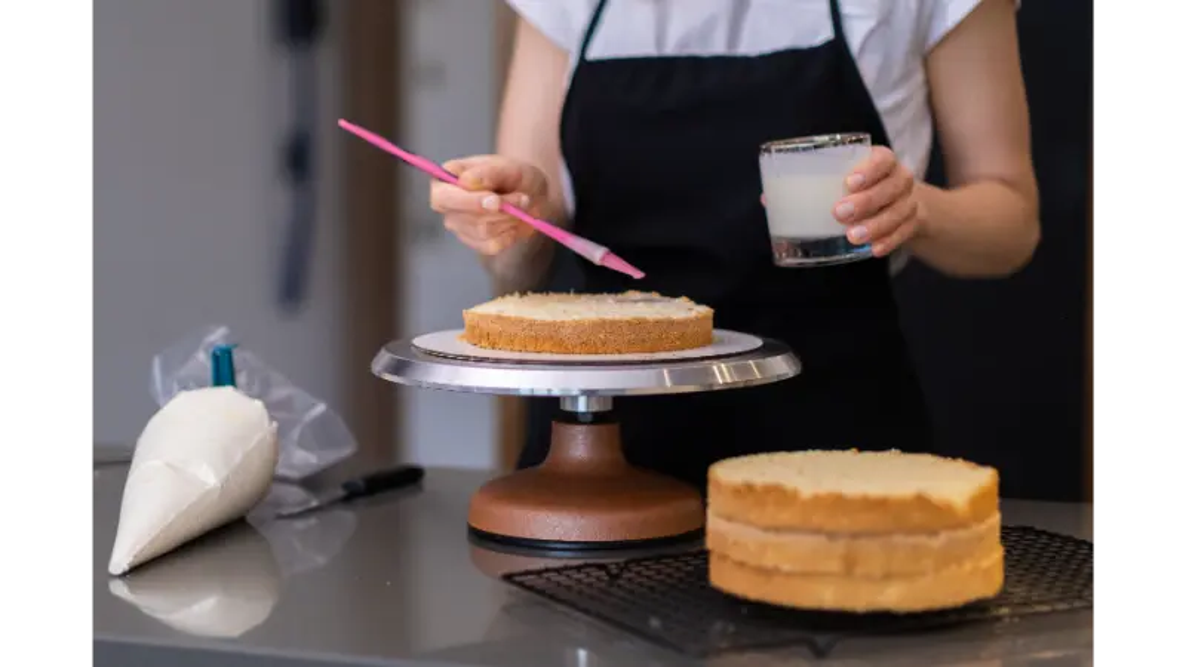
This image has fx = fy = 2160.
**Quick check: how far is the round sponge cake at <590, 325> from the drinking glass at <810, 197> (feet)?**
0.6 ft

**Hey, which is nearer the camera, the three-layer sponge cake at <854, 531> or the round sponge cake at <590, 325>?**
The three-layer sponge cake

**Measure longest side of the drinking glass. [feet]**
0.3 ft

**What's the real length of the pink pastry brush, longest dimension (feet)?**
0.8 ft

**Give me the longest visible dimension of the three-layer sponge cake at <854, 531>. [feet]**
0.5 ft

